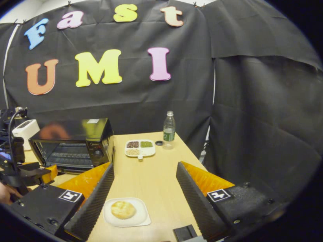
(1) How far does the camera sit from the bun at pixel (123, 209), in inches?
Solution: 10.6 in
(2) The surface at (76, 77) is how far from the camera, in inches?
Solution: 27.7 in
(3) Tell me the depth offset from the surface at (68, 187) to the surface at (200, 144). Use inches.
Solution: 43.1 in
